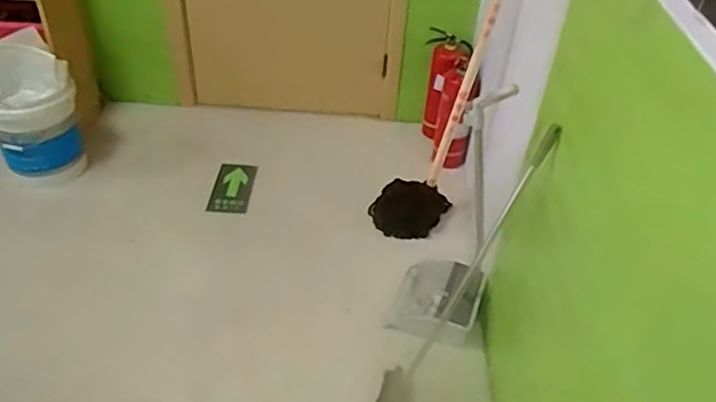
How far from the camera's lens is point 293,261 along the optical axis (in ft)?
7.51

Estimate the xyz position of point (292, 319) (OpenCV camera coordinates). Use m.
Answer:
(-0.232, 0.418, 2.202)

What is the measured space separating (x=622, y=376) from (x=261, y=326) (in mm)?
1375

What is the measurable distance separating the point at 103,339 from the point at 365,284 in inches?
38.86

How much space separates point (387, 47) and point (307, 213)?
2.709 ft

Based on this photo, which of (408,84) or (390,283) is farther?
(408,84)

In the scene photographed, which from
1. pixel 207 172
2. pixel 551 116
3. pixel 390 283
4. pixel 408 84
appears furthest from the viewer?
pixel 408 84

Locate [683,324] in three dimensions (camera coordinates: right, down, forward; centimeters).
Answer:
(51.6, 19.6, 99.0)

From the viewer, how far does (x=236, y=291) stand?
7.481 ft

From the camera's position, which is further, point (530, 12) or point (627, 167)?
point (530, 12)

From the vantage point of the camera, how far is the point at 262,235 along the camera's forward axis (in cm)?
232.3

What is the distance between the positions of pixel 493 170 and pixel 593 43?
988 mm

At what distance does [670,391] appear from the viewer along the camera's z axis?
1.00 metres

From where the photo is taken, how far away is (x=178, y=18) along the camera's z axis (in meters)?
2.54

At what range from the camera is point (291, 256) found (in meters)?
2.29

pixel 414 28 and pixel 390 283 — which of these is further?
pixel 414 28

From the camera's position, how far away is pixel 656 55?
1052 millimetres

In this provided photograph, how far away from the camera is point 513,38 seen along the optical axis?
6.259 ft

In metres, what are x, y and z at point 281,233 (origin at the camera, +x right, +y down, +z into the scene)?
(-0.287, 0.121, 2.337)

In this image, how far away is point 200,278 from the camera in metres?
2.30

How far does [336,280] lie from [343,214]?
0.26 meters

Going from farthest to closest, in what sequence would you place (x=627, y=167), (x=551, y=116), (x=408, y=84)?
(x=408, y=84) > (x=551, y=116) > (x=627, y=167)

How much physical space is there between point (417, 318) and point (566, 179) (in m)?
0.79
